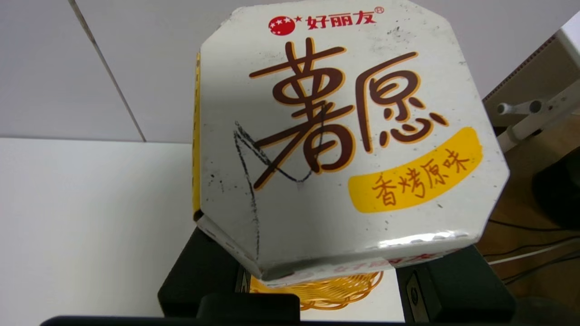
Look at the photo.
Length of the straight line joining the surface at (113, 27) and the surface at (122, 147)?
18.2 cm.
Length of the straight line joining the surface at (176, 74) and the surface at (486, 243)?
128.8 cm.
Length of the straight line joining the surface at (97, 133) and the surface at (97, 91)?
8.4 cm.
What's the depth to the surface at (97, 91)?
30.1 cm.
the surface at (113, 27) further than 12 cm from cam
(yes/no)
Yes.
